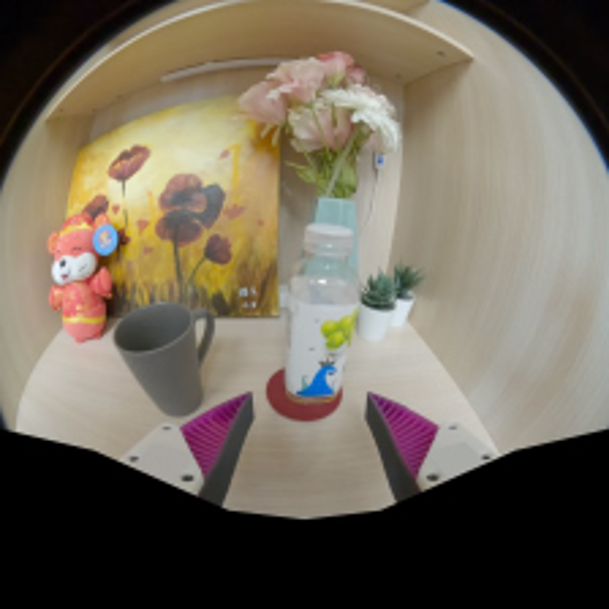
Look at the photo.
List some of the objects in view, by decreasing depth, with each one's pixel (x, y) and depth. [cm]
1. small potted succulent: [406, 278]; 36.9 cm
2. small potted succulent: [379, 297]; 33.9 cm
3. yellow flower painting: [191, 191]; 31.9 cm
4. light blue vase: [333, 210]; 29.1 cm
5. red round coaster: [281, 401]; 25.2 cm
6. gray mug: [156, 341]; 23.0 cm
7. clear plastic bottle: [322, 286]; 18.5 cm

